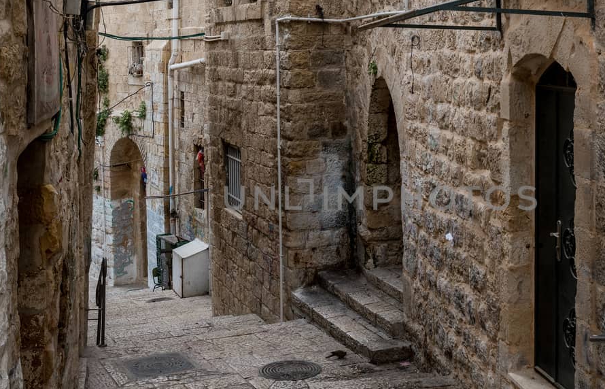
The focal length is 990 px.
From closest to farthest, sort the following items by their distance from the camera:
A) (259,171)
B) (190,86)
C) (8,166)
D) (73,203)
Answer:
1. (8,166)
2. (73,203)
3. (259,171)
4. (190,86)

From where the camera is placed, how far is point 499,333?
622 centimetres

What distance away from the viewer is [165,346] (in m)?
9.54

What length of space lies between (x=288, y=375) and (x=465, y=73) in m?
3.00

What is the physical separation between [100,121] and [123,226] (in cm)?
234

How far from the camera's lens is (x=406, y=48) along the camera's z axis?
8.04 meters

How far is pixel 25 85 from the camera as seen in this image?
4.48m

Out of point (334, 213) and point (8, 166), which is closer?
point (8, 166)

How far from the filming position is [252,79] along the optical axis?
11169 mm

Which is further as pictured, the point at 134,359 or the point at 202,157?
the point at 202,157

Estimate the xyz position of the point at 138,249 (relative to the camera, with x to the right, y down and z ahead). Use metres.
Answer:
(-3.53, 1.20, 21.68)

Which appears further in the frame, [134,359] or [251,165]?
[251,165]

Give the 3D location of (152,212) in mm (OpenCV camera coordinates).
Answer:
(-2932, 354, 19688)

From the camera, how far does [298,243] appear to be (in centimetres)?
1031

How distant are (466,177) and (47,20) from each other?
3048 millimetres

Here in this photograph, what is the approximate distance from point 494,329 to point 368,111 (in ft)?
11.9

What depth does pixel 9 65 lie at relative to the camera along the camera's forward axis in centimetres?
410

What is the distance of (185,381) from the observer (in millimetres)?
8020

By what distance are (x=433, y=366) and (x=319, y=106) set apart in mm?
3524

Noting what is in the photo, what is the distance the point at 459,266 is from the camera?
692cm

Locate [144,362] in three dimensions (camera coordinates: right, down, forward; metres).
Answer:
(-1.41, 1.50, 8.99)

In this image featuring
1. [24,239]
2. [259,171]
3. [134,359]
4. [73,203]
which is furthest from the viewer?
[259,171]

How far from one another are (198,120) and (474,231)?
988cm
